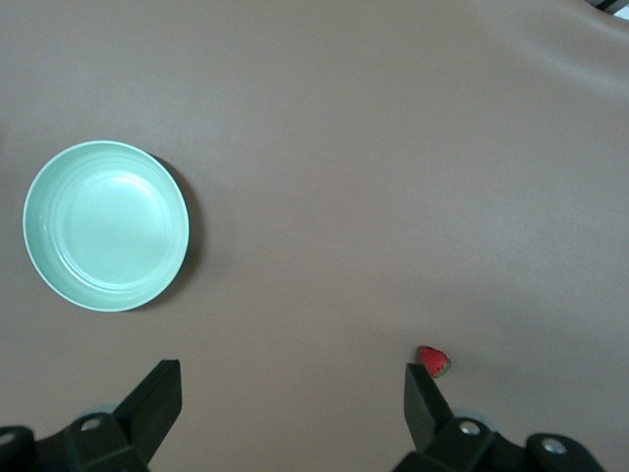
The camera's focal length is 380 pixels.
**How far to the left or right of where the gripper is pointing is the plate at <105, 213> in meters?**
left 0.245 m

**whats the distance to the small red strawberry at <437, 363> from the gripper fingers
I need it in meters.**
0.314 m

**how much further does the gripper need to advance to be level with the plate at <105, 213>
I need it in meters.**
0.298 m

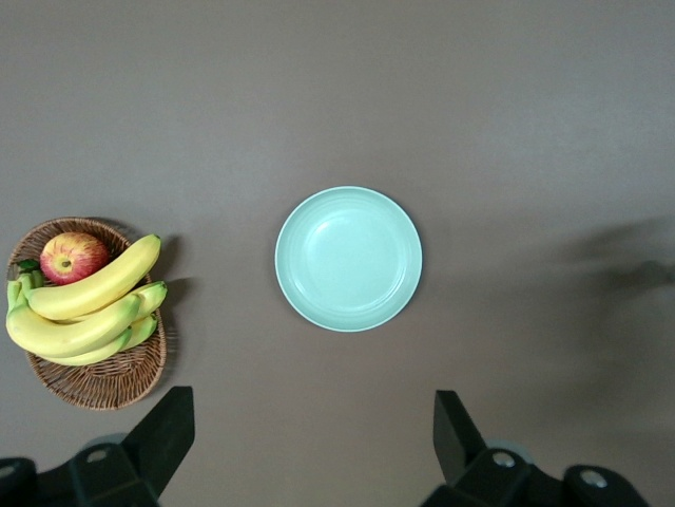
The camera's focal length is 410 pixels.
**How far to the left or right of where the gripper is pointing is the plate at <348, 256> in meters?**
right 0.020 m

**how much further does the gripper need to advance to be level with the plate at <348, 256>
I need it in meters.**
0.410 m

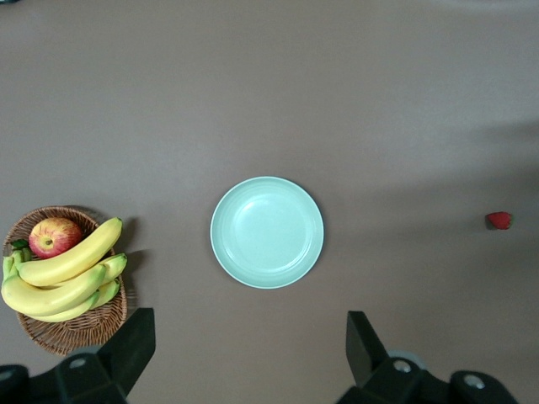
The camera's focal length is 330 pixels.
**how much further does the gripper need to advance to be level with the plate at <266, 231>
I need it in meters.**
0.425 m

